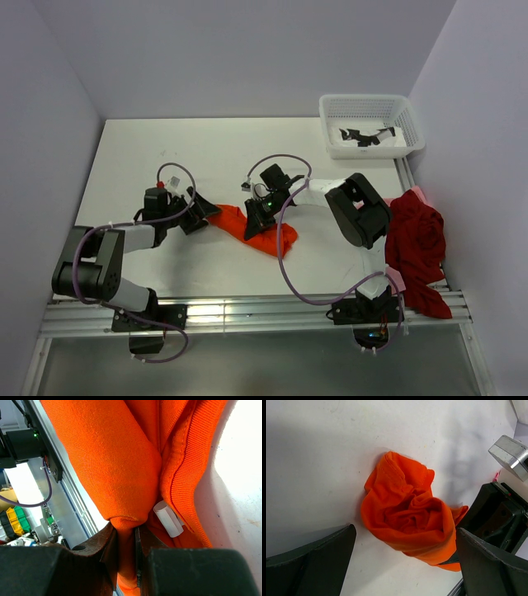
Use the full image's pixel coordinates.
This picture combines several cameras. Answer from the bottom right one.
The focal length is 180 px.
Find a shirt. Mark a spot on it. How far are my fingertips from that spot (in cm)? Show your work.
Where the fingertips would meet: pixel (404, 530), depth ≈ 14.9 cm
Shirt: pixel (408, 513), depth ≈ 15.4 cm
Ahead = object depth - fingertip depth = 15.4 - 14.9 = 0.5 cm
Right of the fingertips ≈ 0.3 cm
Down from the fingertips ≈ -1.5 cm
Straight-line distance = √(ahead² + right² + down²) = √(0.5² + 0.3² + (-1.5)²) = 1.6 cm
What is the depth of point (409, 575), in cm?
25.4
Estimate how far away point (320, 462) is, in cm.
11.9
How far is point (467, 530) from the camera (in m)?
0.24
